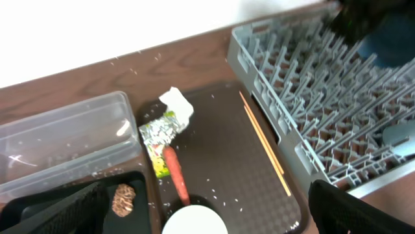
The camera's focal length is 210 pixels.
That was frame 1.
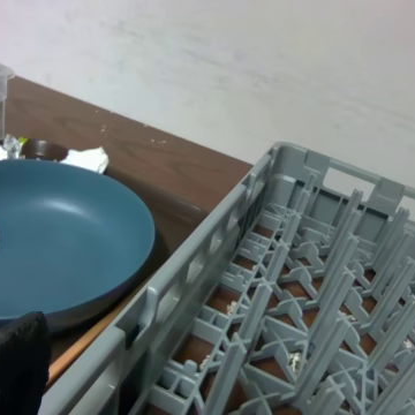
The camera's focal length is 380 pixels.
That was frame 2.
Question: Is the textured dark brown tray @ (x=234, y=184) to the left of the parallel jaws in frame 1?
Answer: No.

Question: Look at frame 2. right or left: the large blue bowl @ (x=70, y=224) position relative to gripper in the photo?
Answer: Left.

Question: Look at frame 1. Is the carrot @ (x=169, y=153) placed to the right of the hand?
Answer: No.

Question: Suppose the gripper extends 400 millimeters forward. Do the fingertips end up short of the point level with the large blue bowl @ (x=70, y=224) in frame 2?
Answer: No.

